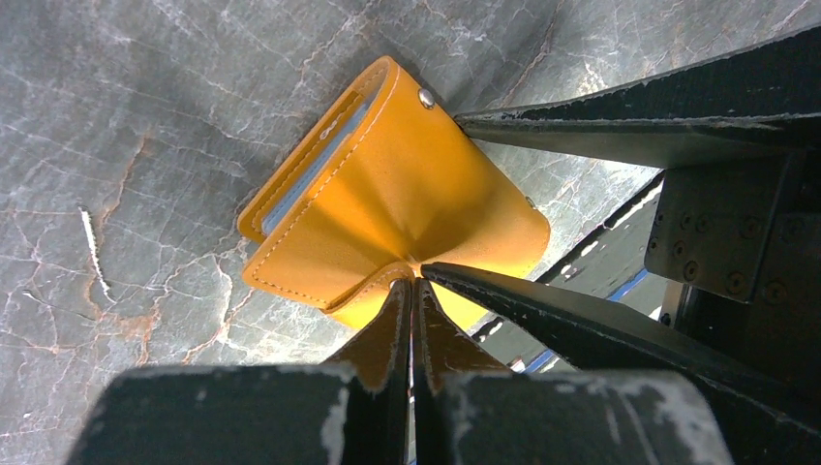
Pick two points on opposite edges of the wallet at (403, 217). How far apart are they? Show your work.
Physical span ~ 7.6 cm
Edge pixels: (320, 308), (472, 143)
Apparent span = sqrt((472 - 320)**2 + (308 - 143)**2) = 224 px
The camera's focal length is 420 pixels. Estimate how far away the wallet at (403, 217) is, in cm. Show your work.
Distance = focal length * physical span / apparent span = 420 * 7.6 / 224 = 14.2 cm
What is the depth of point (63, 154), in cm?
10.5
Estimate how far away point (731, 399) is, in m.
0.082
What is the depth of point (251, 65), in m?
0.112
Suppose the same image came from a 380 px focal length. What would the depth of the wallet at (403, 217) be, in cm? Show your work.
Distance = focal length * physical span / apparent span = 380 * 7.6 / 224 = 12.9 cm
